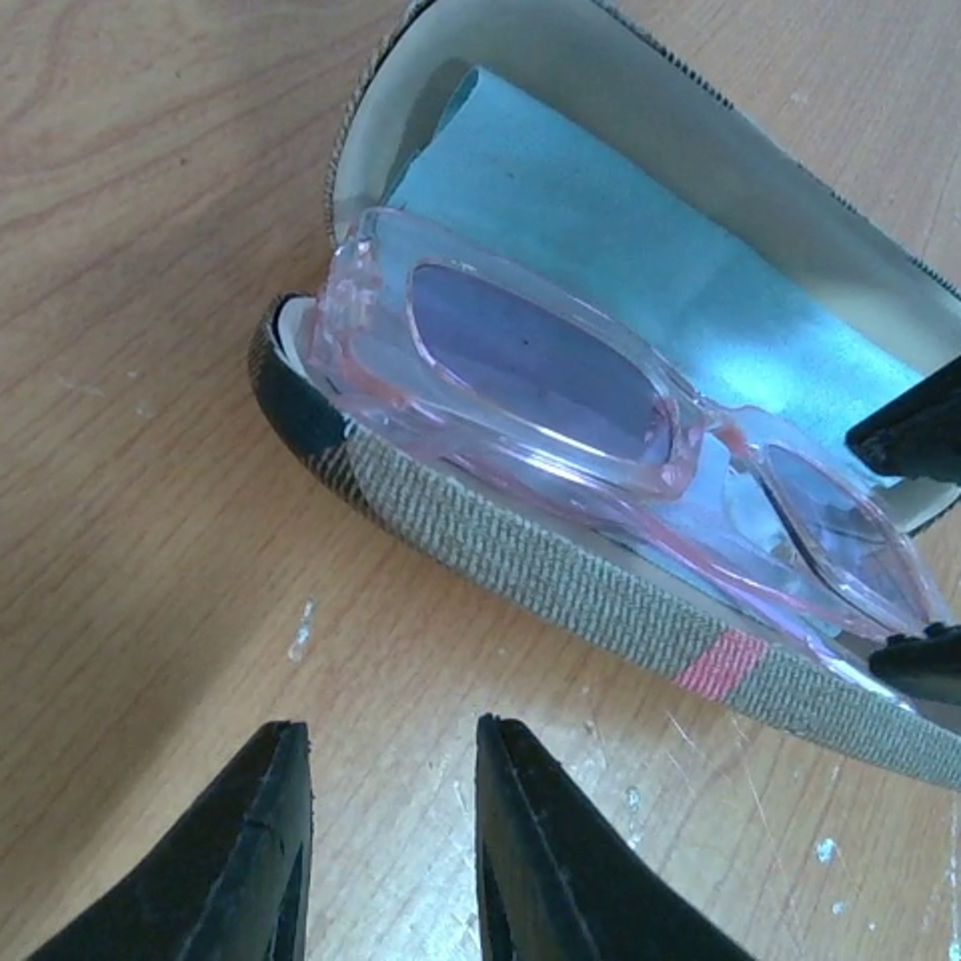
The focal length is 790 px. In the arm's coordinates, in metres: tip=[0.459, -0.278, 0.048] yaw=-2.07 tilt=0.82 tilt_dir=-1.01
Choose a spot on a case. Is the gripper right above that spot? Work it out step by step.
Case: at (591, 65)
Where the gripper would land: (291, 750)
Error right in the image ≈ 0.028 m
Error up in the image ≈ 0.104 m
Image right, in the arm's axes = (cos(yaw), sin(yaw)) = (cos(-2.07), sin(-2.07)) = (-0.479, -0.878)
Image up, in the arm's axes = (-sin(yaw), cos(yaw)) = (0.878, -0.479)
Move = error right × image right + error up × image up = 0.028 × (-0.479, -0.878) + 0.104 × (0.878, -0.479) = (0.078, -0.074) m
Target = tip + move = (0.459, -0.278) + (0.078, -0.074) = (0.537, -0.352) m
Distance to move = √(0.078² + (-0.074)²) = 0.108 m
Lined up (within 0.02 m)? 0.108 ≥ 0.02, so no
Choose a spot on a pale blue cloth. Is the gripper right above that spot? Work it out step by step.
Pale blue cloth: at (511, 175)
Where the gripper would land: (291, 750)
Error right in the image ≈ 0.025 m
Error up in the image ≈ 0.094 m
Image right, in the arm's axes = (cos(yaw), sin(yaw)) = (cos(-2.07), sin(-2.07)) = (-0.479, -0.878)
Image up, in the arm's axes = (-sin(yaw), cos(yaw)) = (0.878, -0.479)
Move = error right × image right + error up × image up = 0.025 × (-0.479, -0.878) + 0.094 × (0.878, -0.479) = (0.071, -0.067) m
Target = tip + move = (0.459, -0.278) + (0.071, -0.067) = (0.530, -0.345) m
Distance to move = √(0.071² + (-0.067)²) = 0.098 m
Lined up (within 0.02 m)? 0.098 ≥ 0.02, so no
